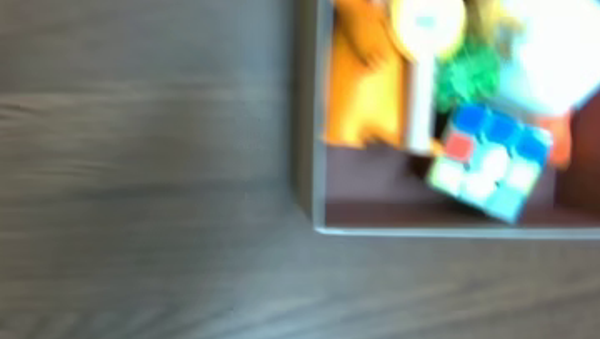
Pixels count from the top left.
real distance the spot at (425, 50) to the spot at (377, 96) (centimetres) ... 3.6
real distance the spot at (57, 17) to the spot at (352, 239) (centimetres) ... 25.8
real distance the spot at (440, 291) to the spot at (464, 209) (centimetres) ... 7.5
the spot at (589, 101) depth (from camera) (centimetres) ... 37.7
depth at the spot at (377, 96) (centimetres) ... 32.5
